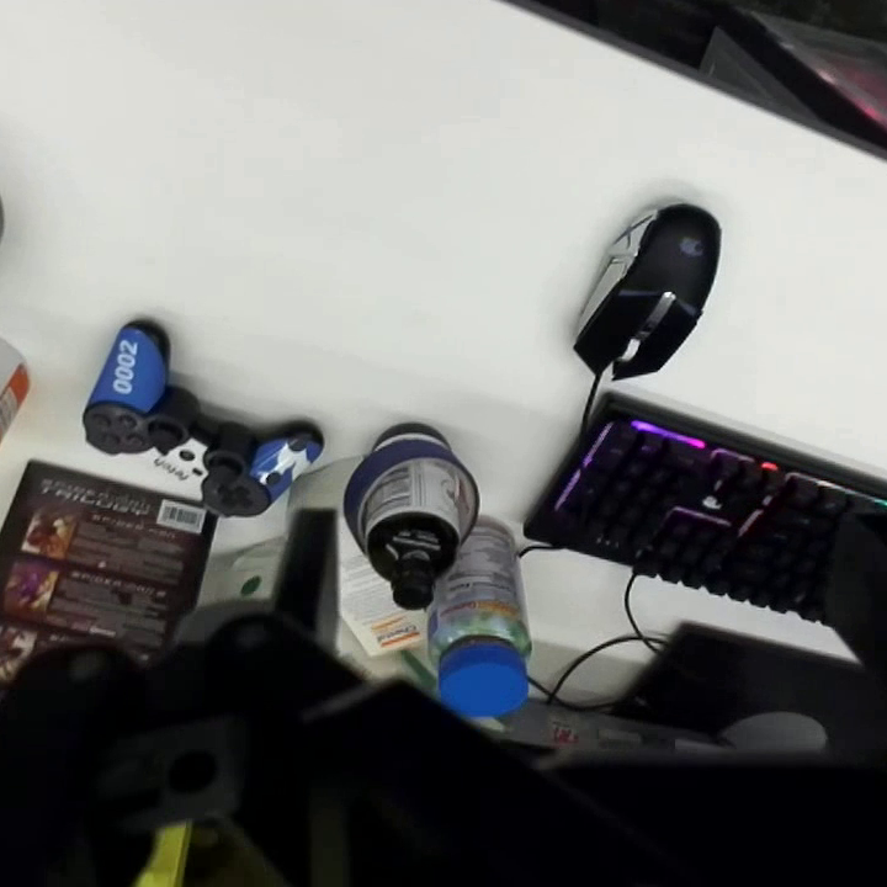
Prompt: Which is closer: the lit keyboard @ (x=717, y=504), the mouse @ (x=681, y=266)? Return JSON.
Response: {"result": "mouse"}

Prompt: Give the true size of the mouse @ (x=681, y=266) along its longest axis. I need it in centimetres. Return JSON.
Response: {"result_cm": 11.2}

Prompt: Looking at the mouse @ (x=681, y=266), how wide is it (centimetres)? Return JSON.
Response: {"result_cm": 6.4}

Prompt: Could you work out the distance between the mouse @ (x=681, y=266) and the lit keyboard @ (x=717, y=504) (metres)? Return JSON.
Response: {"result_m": 0.211}

